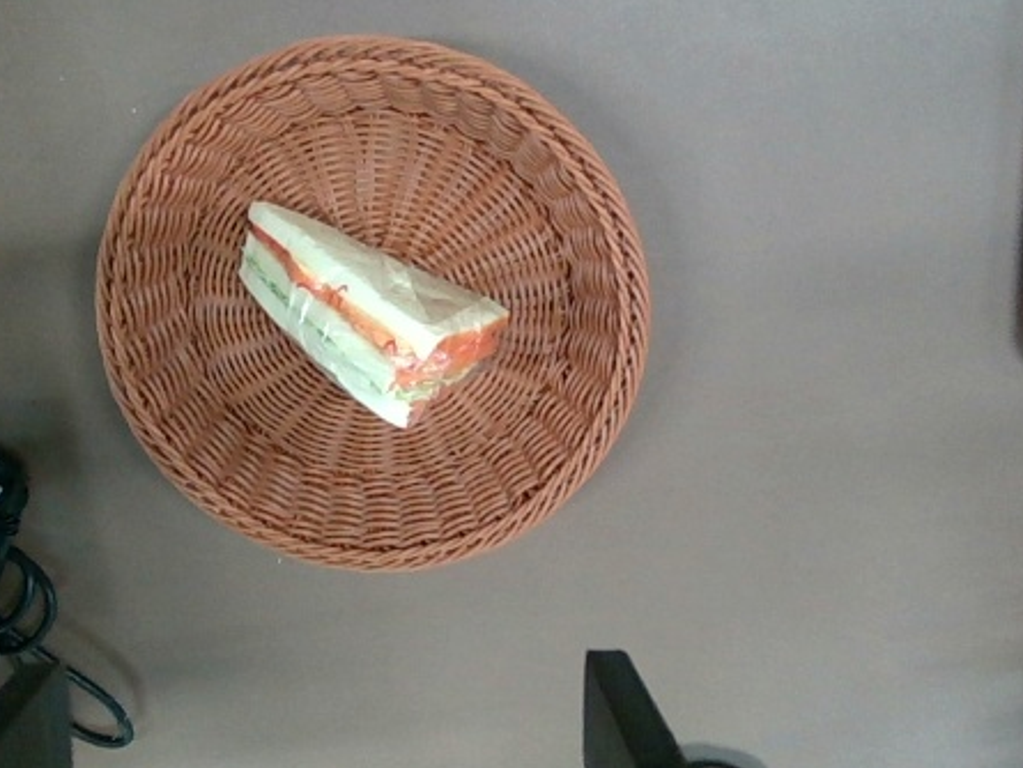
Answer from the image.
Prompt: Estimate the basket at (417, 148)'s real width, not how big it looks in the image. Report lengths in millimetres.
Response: 290

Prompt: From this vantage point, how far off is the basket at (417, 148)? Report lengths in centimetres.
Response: 48

